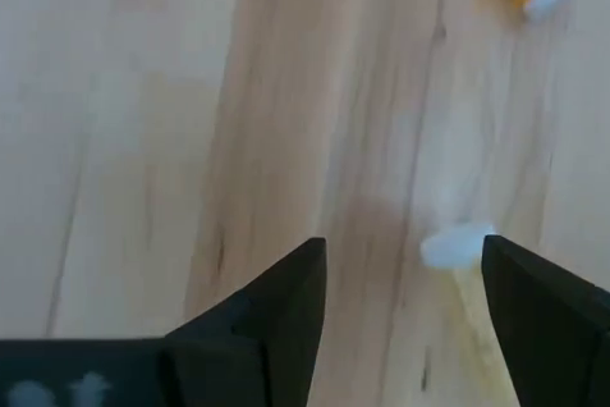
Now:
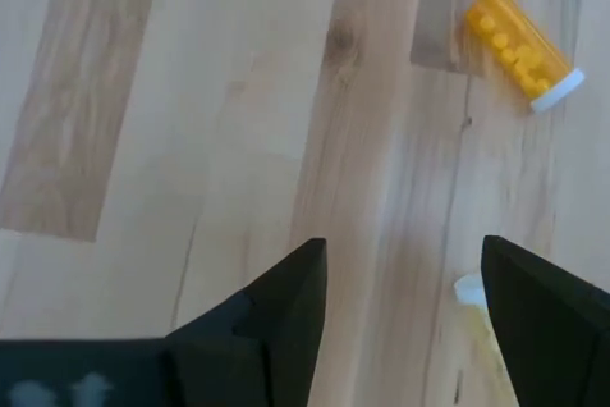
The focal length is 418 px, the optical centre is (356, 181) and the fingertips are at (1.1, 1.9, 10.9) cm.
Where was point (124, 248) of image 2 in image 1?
out of view
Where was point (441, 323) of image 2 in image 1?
[405, 290]
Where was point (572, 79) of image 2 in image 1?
out of view
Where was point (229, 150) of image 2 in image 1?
[123, 72]
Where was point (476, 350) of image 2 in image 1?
[449, 323]
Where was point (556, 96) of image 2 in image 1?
out of view
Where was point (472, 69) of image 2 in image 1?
out of view
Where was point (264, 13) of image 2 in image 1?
out of view
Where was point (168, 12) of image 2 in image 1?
out of view
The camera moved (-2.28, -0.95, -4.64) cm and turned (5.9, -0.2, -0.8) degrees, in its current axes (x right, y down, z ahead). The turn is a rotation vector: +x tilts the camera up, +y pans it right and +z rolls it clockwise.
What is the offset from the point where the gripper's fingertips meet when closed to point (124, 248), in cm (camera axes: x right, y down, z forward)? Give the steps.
Same point in image 1: out of view, so can't triangulate
Depth ≈ 19.3 cm
Right of the camera = (x - centre x) × depth / focal length = (124 - 356) × 19.3 / 418 = -10.7 cm
Down from the camera = (y - centre y) × depth / focal length = (248 - 181) × 19.3 / 418 = 3.1 cm
From the fingertips = (right, down, depth) - fingertips = (-10.7, 3.1, 19.3) - (1.1, 1.9, 10.9) = (-11.8, 1.2, 8.4) cm
If I closed now, would that point be between the fingertips? no
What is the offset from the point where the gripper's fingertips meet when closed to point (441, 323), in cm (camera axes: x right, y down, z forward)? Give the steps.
Same point in image 1: (405, 290)
Lens distortion: small
Corrected for the turn = (405, 290) rotated by (-5.9, 0.2, 0.8) degrees = (406, 338)
Shift in x = 406 - 441 = -35 px
Pixels from centre = 406 - 356 = 50 px
Depth = (focal length × move right - pixels from centre × move ahead) / shift = (418 × (-2.28) - 50 × (-4.64)) / (-35) = (-953.04 - (-232)) / (-35) = -721.04 / (-35) = 20.6 cm
Right of the camera = (x - centre x) × depth / focal length = (441 - 356) × 20.6 / 418 = 4.2 cm
Down from the camera = (y - centre y) × depth / focal length = (323 - 181) × 20.6 / 418 = 7.0 cm
From the fingertips = (right, down, depth) - fingertips = (4.2, 7.0, 20.6) - (1.1, 1.9, 10.9) = (3.1, 5.1, 9.7) cm
If I closed now, would that point be between the fingertips? no
